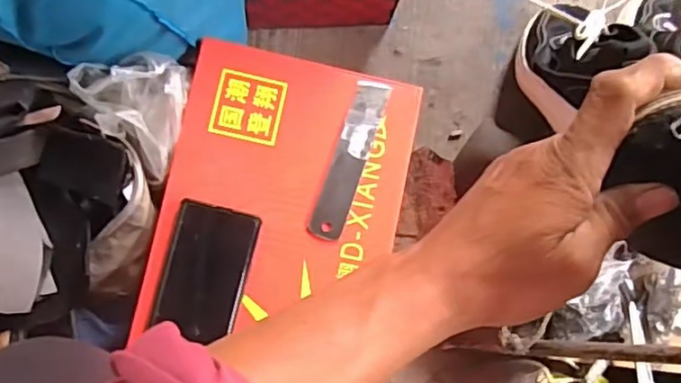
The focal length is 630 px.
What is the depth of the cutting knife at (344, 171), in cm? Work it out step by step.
Edge pixels: (377, 82), (321, 240)
True size across the view ~ 16.0 cm
Size in the image = sqrt((377 - 321)**2 + (240 - 82)**2) = 168 px
Depth = focal length * true size / size in the image = 630 * 16.0 / 168 = 60.0 cm
